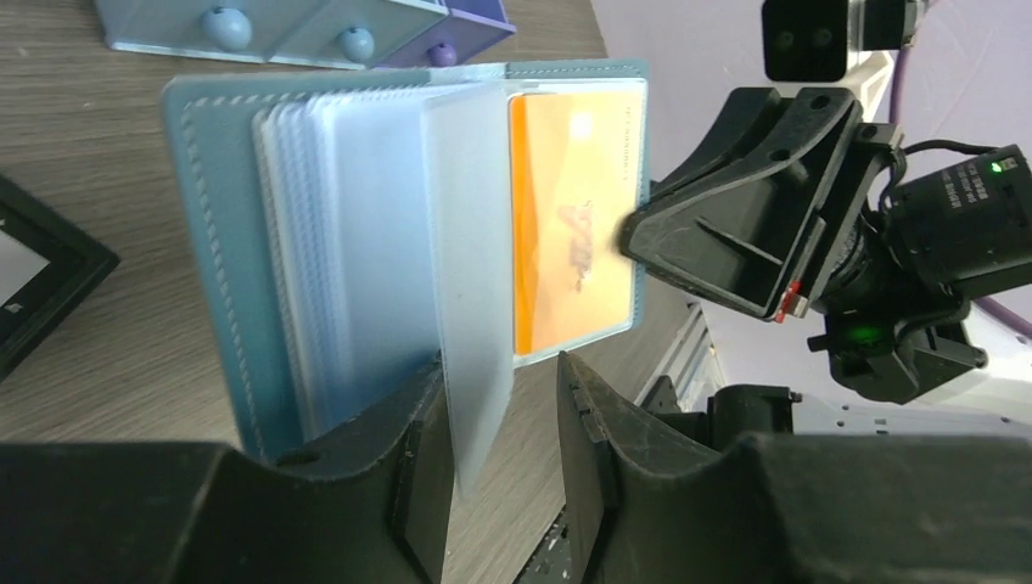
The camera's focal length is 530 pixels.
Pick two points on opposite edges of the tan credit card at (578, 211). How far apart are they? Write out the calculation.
Actual span ≈ 8.4 cm
Edge pixels: (576, 92), (582, 337)
Span in the image = √((582 - 576)² + (337 - 92)²) = 245 px
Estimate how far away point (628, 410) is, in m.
0.096
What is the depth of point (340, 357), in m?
0.119
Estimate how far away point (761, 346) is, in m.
0.775
